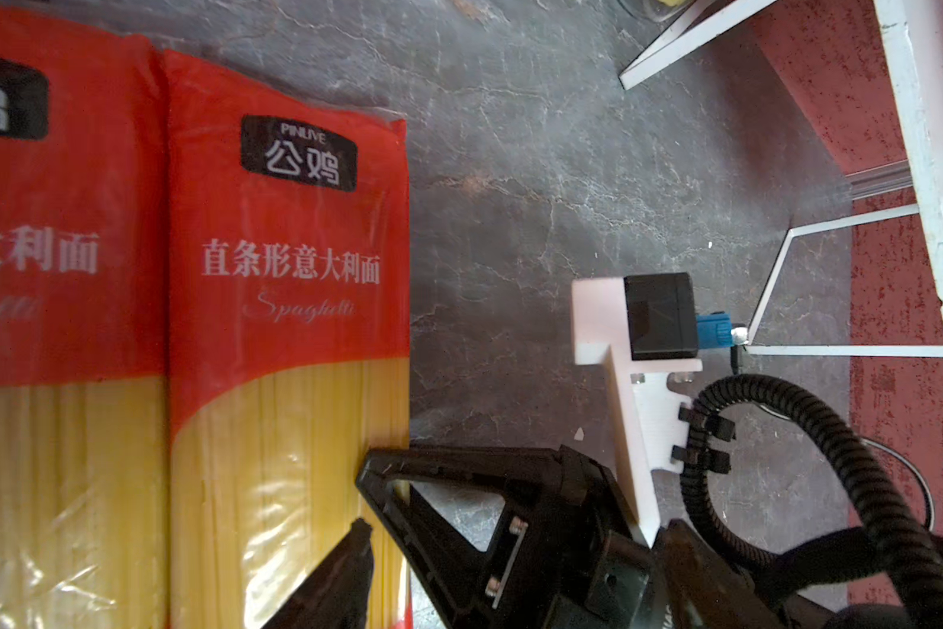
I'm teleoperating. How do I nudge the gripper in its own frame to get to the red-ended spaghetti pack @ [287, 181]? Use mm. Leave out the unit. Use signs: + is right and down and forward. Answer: (-84, -63, 95)
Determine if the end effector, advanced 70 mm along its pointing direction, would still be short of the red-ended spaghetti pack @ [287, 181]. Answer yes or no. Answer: yes
